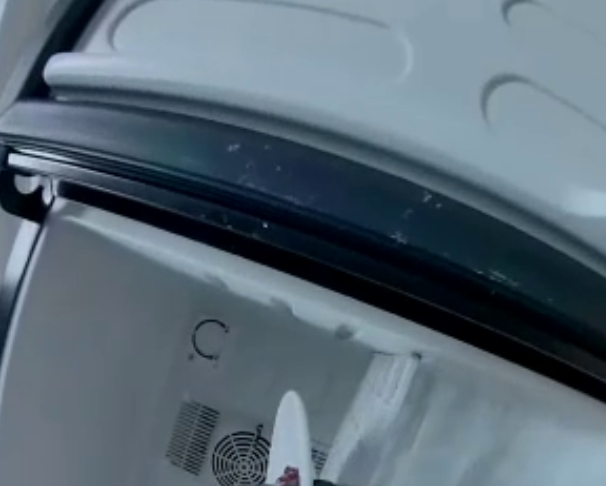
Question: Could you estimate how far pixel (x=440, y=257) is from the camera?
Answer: 9.9 centimetres.

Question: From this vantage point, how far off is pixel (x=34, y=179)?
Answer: 17.2 centimetres.

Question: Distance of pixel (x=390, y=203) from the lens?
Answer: 10.3 centimetres.

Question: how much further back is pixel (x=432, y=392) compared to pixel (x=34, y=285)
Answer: 14.7 centimetres.

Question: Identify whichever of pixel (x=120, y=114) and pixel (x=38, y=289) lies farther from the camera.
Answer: Pixel (x=38, y=289).

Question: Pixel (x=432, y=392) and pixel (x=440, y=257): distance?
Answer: 28.8 centimetres.

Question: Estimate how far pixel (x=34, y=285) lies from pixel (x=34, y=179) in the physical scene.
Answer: 6.6 centimetres.

